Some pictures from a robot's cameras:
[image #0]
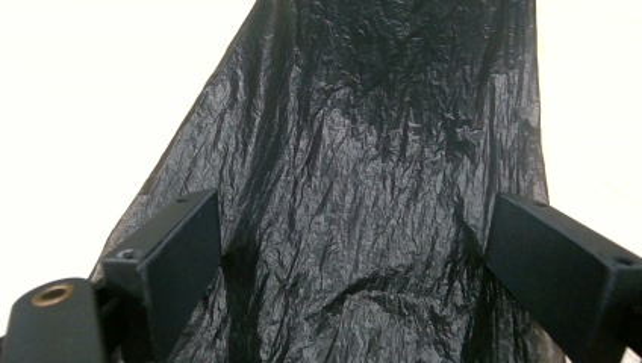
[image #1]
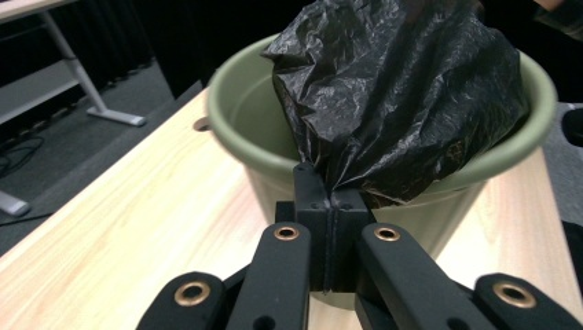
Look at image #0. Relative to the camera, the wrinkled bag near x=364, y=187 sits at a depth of 10 centimetres.
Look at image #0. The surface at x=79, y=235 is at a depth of 10 centimetres.
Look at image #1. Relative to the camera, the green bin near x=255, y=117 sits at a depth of 27 centimetres.
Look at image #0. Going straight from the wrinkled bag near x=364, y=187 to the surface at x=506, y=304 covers 5 centimetres.
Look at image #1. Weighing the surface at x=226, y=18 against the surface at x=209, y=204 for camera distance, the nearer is the surface at x=209, y=204.
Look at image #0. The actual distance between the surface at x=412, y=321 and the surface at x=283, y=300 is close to 3 centimetres.
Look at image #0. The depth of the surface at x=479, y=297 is 8 centimetres.
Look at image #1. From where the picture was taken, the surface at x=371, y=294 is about 7 centimetres away.
